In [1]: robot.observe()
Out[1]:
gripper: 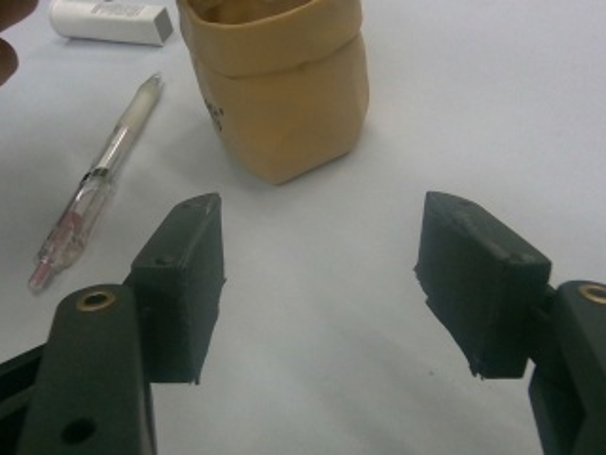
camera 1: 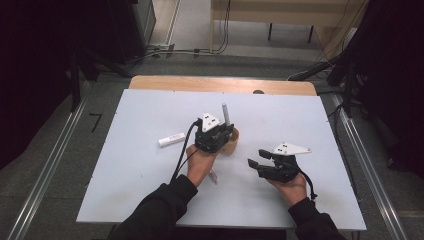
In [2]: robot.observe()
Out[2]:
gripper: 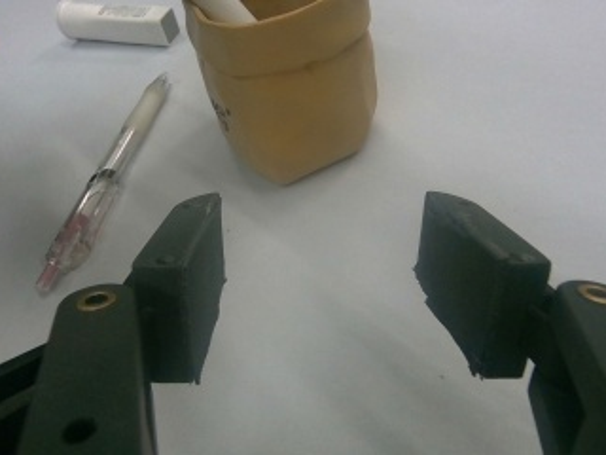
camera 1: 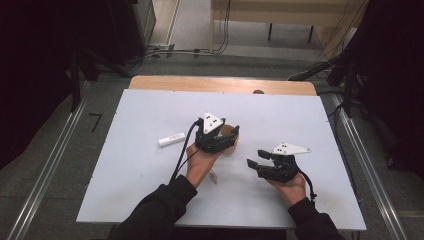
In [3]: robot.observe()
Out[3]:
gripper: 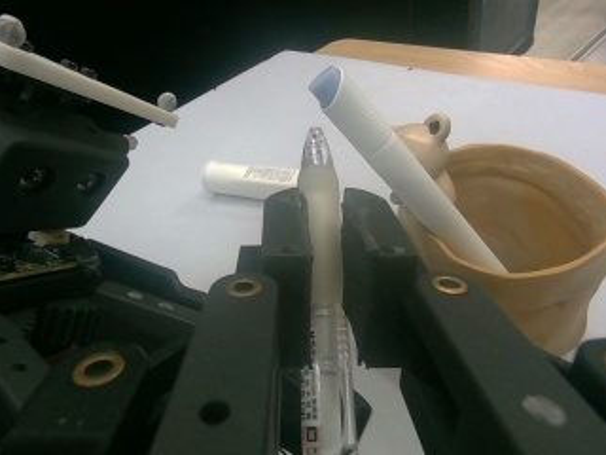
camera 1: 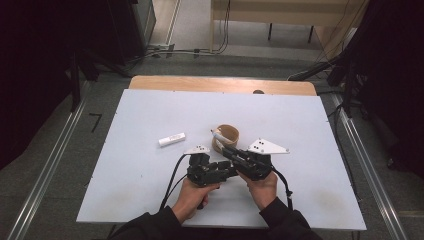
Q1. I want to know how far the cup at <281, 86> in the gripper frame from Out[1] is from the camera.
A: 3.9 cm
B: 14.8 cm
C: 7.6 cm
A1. B

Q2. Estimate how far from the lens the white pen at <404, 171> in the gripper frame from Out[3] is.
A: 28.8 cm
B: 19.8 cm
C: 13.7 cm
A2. C

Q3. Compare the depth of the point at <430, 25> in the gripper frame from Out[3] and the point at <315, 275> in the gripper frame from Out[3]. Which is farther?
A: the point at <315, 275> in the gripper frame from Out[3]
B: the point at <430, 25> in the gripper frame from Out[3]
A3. B

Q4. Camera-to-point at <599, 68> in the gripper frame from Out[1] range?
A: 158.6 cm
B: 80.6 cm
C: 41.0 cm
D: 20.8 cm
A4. D

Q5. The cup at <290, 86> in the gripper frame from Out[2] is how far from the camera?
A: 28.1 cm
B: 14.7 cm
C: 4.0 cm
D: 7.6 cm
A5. B

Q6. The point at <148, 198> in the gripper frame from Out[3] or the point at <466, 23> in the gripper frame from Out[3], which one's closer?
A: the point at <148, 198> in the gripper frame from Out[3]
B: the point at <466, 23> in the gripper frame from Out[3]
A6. A

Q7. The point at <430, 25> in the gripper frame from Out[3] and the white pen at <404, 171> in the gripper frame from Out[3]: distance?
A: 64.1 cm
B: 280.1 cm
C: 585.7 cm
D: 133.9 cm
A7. D

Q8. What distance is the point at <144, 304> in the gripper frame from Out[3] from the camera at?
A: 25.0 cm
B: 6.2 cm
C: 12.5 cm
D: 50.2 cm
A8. C

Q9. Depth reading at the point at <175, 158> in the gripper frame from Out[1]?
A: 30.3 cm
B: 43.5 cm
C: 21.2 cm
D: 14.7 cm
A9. C

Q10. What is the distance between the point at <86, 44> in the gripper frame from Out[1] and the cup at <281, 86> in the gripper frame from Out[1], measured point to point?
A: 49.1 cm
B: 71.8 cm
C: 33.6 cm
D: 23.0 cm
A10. D

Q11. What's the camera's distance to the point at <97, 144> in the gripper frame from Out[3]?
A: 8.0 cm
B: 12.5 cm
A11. B

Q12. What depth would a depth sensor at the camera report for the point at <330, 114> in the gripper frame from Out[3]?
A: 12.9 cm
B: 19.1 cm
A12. A

